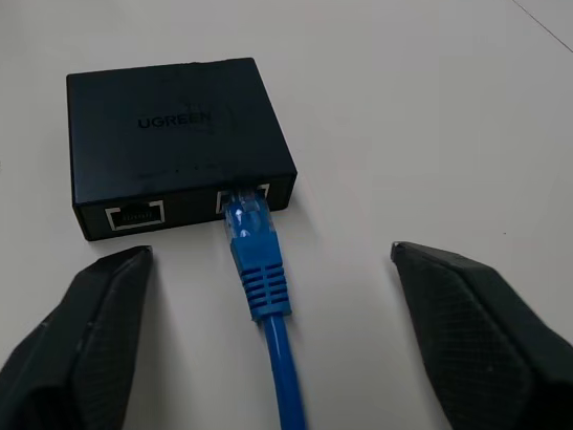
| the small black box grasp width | 5.6 cm |
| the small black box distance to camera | 11.0 cm |
